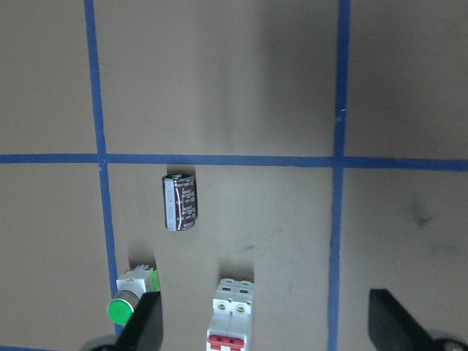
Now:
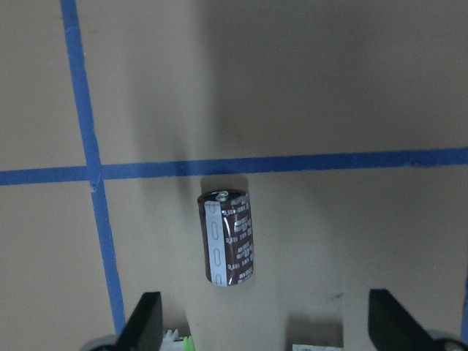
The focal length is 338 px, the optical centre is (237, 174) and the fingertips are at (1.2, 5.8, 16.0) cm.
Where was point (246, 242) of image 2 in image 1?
[189, 205]
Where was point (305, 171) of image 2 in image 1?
[230, 165]
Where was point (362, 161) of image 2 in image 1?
[263, 161]
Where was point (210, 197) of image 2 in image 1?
[170, 176]
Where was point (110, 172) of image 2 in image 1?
[111, 158]
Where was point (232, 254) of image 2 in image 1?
[179, 211]
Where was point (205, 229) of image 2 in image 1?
[164, 195]
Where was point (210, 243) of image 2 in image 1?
[167, 203]
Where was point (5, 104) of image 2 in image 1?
[49, 112]
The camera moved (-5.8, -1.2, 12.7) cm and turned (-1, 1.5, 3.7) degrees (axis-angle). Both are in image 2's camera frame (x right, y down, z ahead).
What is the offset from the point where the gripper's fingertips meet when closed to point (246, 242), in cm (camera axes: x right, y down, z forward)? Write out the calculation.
In image 1: (189, 205)
Lens distortion: small
Without the rotation = (189, 205) rotated by (1, -1.5, -3.7) degrees = (182, 203)
Shift in x = 182 - 246 = -64 px
Pixels from centre = 182 - 237 = -55 px
Depth = (focal length * move right - pixels from centre * move ahead) / shift = (338 * (-5.8) - (-55) * 12.7) / (-64) = (-1960.4 - (-698.5)) / (-64) = -1261.9 / (-64) = 19.7 cm
Right of the camera = (x - centre x) * depth / focal length = (246 - 237) * 19.7 / 338 = 0.5 cm
Down from the camera = (y - centre y) * depth / focal length = (242 - 174) * 19.7 / 338 = 4.0 cm
Offset = (right, down, depth) - fingertips = (0.5, 4.0, 19.7) - (1.2, 5.8, 16.0) = (-0.7, -1.8, 3.7) cm
Between the fingers? no
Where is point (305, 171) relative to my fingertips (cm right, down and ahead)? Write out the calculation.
In image 1: (230, 165)
Lens distortion: small
Without the rotation = (230, 165) rotated by (1, -1.5, -3.7) degrees = (220, 160)
Shift in x = 220 - 305 = -85 px
Pixels from centre = 220 - 237 = -17 px
Depth = (focal length * move right - pixels from centre * move ahead) / shift = (338 * (-5.8) - (-17) * 12.7) / (-85) = (-1960.4 - (-215.9)) / (-85) = -1744.5 / (-85) = 20.5 cm
Right of the camera = (x - centre x) * depth / focal length = (305 - 237) * 20.5 / 338 = 4.1 cm
Down from the camera = (y - centre y) * depth / focal length = (171 - 174) * 20.5 / 338 = -0.2 cm
Offset = (right, down, depth) - fingertips = (4.1, -0.2, 20.5) - (1.2, 5.8, 16.0) = (2.9, -6.0, 4.5) cm
Between the fingers? no
